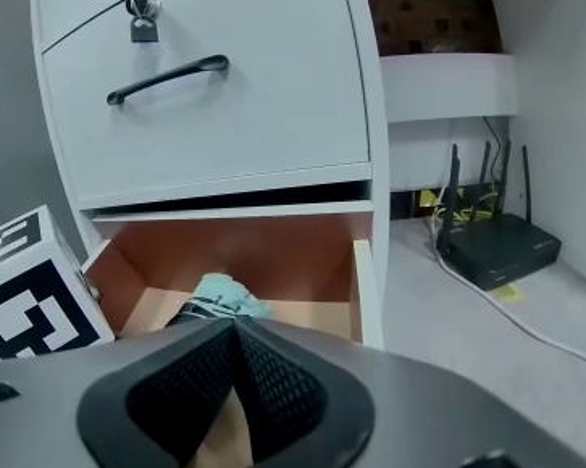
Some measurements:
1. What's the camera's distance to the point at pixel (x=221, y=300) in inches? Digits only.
8.6
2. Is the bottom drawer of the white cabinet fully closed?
No, the bottom drawer is pulled open.
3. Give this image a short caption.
Gripper at an open cabinet drawer
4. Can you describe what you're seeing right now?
My gripper is in front of a white cabinet whose bottom drawer is open with a pale teal item inside, with a black-and-white patterned cube on the left and a black router with antennas on the right.
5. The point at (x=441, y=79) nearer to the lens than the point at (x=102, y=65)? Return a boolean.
false
